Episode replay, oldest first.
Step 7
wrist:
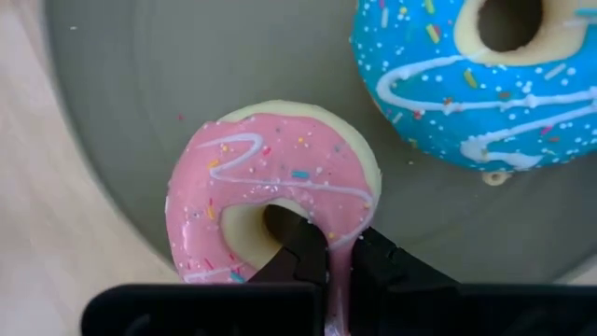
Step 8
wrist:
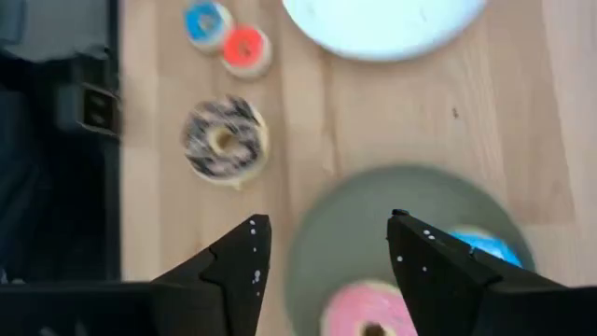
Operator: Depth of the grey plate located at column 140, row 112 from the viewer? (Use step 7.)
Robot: I'd estimate 12.8 cm.
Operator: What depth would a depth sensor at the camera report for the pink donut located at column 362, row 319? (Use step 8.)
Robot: The camera is 23.4 cm from the pink donut located at column 362, row 319.
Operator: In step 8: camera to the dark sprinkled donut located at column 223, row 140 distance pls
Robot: 27.2 cm or so.
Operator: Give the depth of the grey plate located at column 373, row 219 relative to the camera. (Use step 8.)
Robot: Around 26.6 cm.
